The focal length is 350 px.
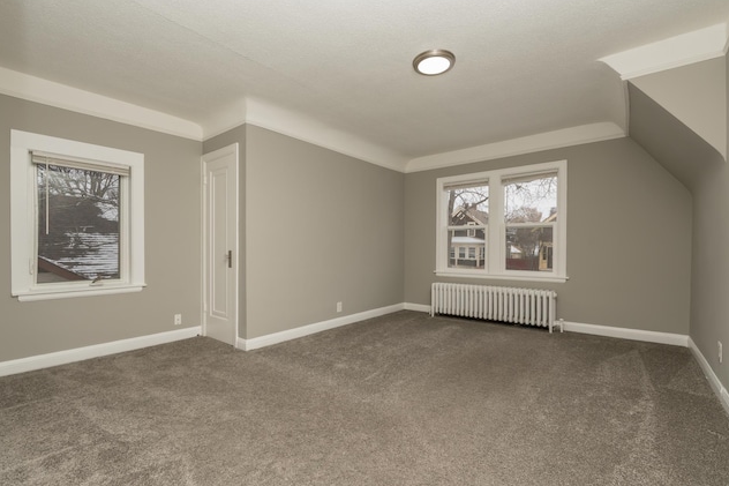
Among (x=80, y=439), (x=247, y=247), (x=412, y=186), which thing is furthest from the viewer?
(x=412, y=186)

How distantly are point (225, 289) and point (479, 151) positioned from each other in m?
3.98

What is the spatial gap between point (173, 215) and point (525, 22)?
3.85 m

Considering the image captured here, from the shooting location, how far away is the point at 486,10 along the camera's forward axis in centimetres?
224

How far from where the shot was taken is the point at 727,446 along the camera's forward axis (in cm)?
190

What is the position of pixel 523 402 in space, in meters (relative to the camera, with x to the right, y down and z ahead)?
(1.12, 1.13, 2.45)

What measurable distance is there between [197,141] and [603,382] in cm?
480

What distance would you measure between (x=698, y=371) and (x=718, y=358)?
0.55m

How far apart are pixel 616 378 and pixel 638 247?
193cm

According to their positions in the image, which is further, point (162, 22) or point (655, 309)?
point (655, 309)

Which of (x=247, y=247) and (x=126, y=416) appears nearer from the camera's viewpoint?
(x=126, y=416)

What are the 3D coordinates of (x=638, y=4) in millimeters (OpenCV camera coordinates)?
(1726, -1504, 2181)

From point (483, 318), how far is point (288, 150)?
137 inches

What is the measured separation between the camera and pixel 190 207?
163 inches

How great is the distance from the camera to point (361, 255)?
16.8ft

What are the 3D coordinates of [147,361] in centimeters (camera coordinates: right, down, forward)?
(-204, 111, 325)

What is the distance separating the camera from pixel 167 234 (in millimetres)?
3929

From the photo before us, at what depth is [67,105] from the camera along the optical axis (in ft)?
10.6

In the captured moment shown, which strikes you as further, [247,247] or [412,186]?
[412,186]

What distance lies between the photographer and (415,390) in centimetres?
264

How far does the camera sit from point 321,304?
14.7 feet

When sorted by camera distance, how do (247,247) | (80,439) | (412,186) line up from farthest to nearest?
(412,186) → (247,247) → (80,439)

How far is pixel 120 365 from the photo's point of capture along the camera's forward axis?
10.3ft
